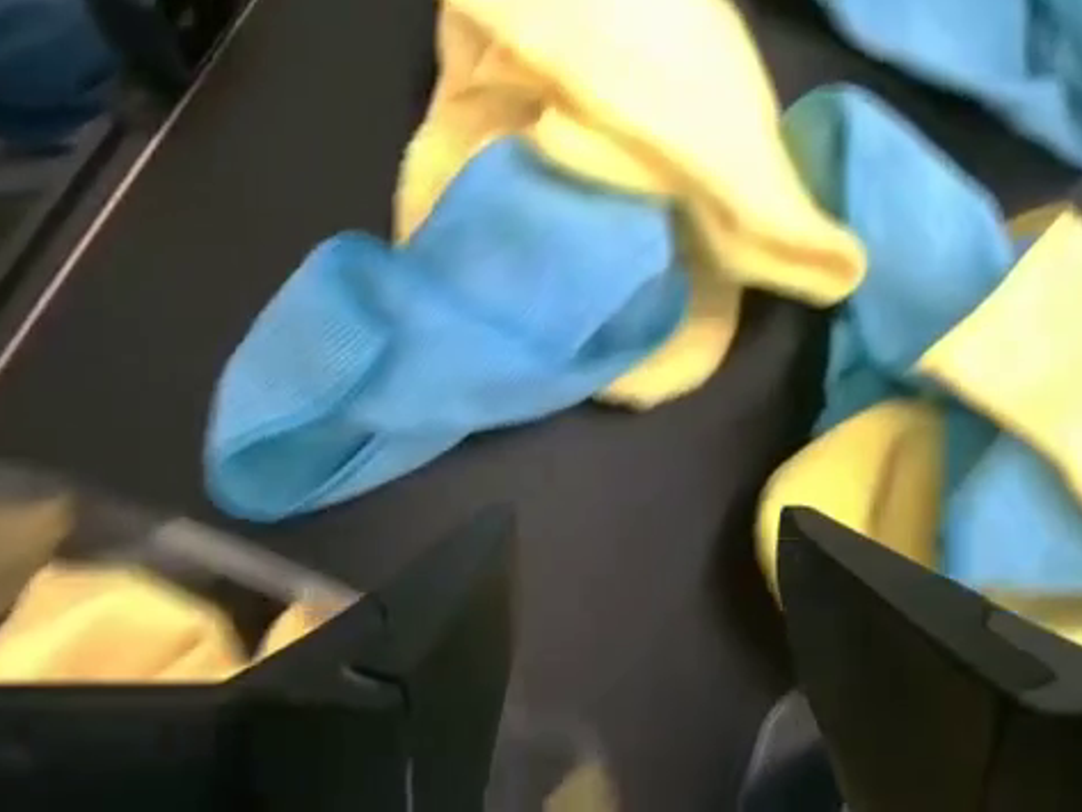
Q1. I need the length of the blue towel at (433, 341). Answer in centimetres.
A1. 17.2 centimetres

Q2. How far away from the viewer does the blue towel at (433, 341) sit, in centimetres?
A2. 23.8 centimetres

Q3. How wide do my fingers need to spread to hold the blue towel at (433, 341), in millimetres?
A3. 73 millimetres

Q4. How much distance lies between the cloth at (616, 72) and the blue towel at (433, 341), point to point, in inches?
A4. 4.4 inches

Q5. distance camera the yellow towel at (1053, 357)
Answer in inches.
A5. 11.4 inches

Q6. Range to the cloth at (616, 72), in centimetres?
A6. 25.0 centimetres

